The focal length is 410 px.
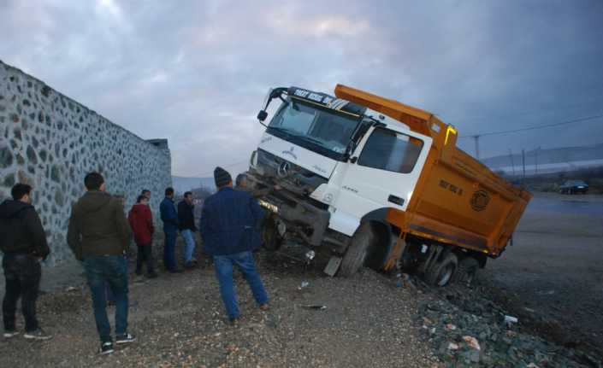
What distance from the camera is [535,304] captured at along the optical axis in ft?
25.9

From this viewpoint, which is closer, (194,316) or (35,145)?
(194,316)

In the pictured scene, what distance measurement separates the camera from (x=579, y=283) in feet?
29.0

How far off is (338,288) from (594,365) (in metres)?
3.50

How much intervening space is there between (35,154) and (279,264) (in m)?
4.21

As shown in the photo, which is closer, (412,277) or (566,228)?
(412,277)

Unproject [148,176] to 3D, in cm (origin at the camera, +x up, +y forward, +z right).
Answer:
(23, 1232, -461)

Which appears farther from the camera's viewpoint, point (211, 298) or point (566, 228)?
point (566, 228)

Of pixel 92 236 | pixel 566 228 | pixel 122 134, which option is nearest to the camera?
pixel 92 236

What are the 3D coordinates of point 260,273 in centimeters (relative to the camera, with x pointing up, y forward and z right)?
(-145, 662, -66)

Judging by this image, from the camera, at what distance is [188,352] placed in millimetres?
3816

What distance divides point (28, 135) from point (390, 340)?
5.70m

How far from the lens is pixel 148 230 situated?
6.51m

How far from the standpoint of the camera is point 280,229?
6.04m

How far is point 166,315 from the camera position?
4906 millimetres

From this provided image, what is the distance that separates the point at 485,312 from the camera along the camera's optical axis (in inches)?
277

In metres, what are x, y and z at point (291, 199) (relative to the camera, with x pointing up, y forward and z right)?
(-0.22, 5.96, -0.15)

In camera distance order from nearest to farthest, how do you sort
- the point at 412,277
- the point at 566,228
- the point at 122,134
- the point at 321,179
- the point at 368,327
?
the point at 368,327 < the point at 321,179 < the point at 412,277 < the point at 122,134 < the point at 566,228

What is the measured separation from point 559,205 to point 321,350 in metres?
29.8

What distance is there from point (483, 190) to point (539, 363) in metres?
4.17

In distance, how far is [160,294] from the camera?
5.77 meters

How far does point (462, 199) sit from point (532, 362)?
358 centimetres

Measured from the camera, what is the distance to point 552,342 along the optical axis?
6164mm
